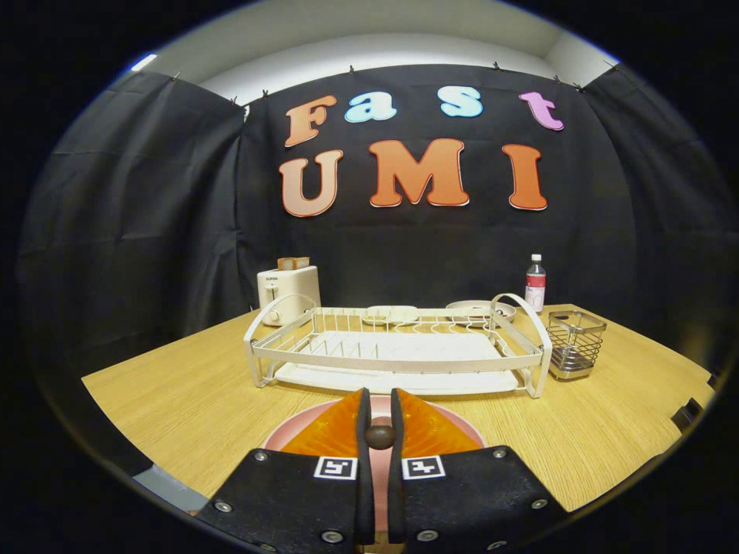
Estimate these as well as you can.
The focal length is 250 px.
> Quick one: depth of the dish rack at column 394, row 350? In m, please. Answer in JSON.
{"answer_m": 0.422}
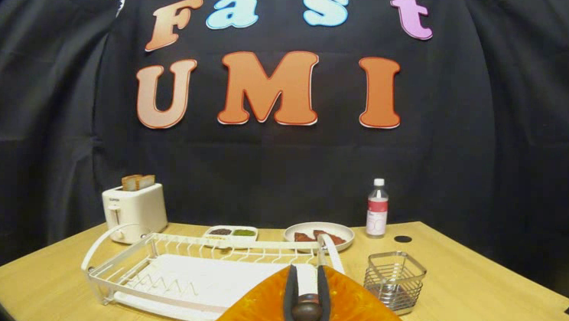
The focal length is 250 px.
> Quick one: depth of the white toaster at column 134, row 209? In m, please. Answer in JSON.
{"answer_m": 0.530}
